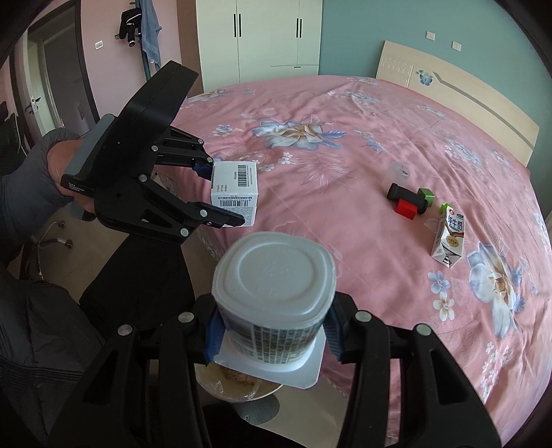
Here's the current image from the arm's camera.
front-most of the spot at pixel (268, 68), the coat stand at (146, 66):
The coat stand at (146, 66).
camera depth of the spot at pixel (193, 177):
43.2 cm.
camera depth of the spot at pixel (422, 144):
56.1 cm.
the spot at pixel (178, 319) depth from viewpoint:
7.1 cm.
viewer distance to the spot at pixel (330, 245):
29.0 cm.
